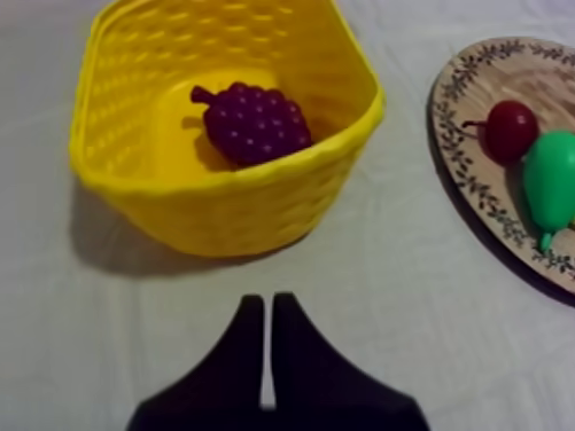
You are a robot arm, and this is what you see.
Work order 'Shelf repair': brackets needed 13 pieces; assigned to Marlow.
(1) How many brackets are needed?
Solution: The work order calls for 13 brackets.
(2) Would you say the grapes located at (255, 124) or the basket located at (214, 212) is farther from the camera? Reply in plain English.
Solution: That's the grapes.
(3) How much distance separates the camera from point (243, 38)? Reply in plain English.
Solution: The depth is 15.8 inches.
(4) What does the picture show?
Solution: A dark gripper points toward a yellow basket holding a purple toy bunch of grapes, with a patterned plate of red and green toy produce to the right, all on a pale cloth.
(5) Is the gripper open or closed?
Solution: The gripper is almost closed, with only a narrow gap between its fingers.
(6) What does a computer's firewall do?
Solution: A firewall filters network traffic to block unwanted connections.
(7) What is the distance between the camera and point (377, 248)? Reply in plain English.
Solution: Estimated at 12.8 inches.
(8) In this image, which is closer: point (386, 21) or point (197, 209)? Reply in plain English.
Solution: Closer: point (197, 209)
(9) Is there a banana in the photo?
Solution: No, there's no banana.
